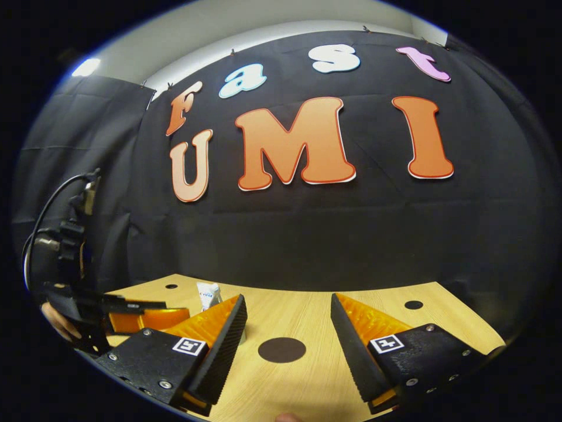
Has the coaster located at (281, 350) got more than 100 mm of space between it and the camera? Yes
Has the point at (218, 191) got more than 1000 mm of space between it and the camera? No
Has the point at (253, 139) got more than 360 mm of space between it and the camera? Yes
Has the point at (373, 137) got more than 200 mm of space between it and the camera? Yes
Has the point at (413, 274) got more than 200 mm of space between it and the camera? Yes
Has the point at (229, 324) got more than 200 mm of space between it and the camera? No
